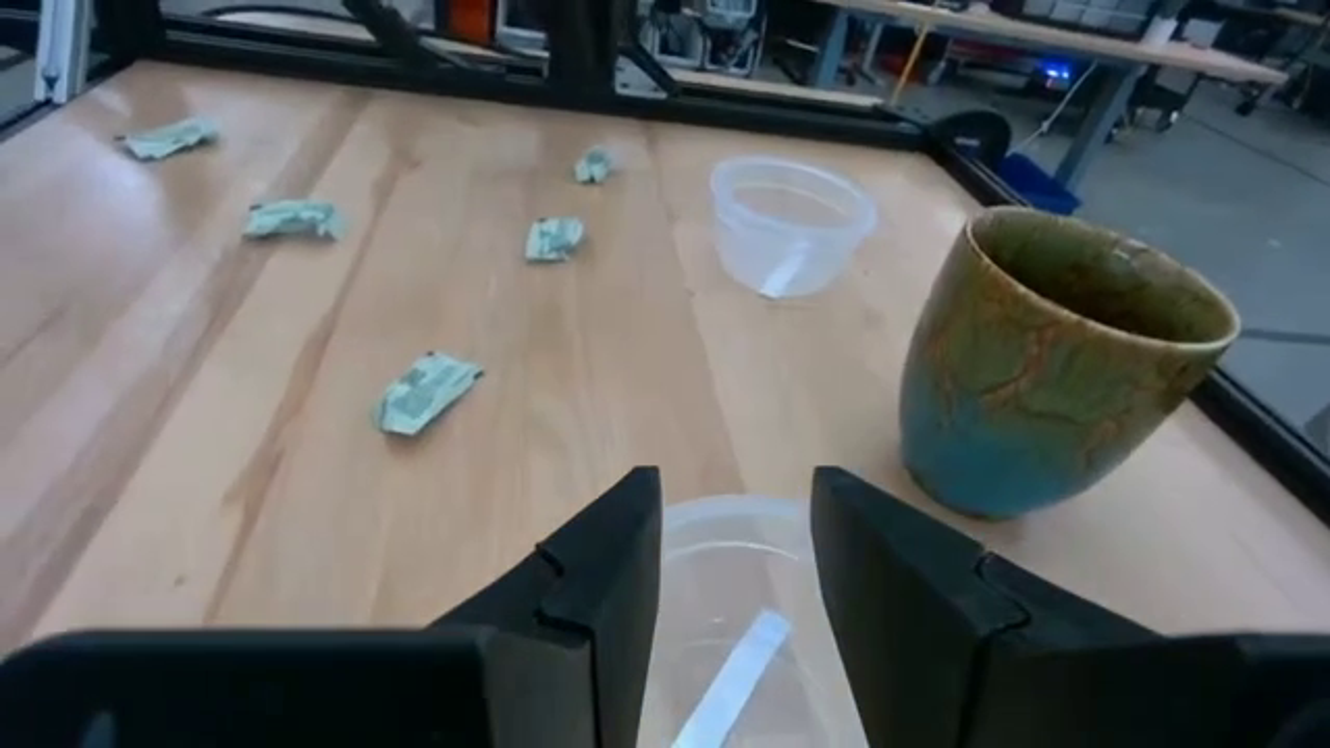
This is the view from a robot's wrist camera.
Which side, right or left, should the arm veer to avoid clipping the cup?

Left.

If the camera image were flipped horizontally, on which side of the cup would the pale green packet at pixel [441, 377] appear, left or right?

Right.

Which one would be too big for the other's tight-fitting case, the cup or the pale green packet at pixel [441, 377]?

The cup.

False or true: the cup is not larger than the pale green packet at pixel [441, 377] in real life?

False.

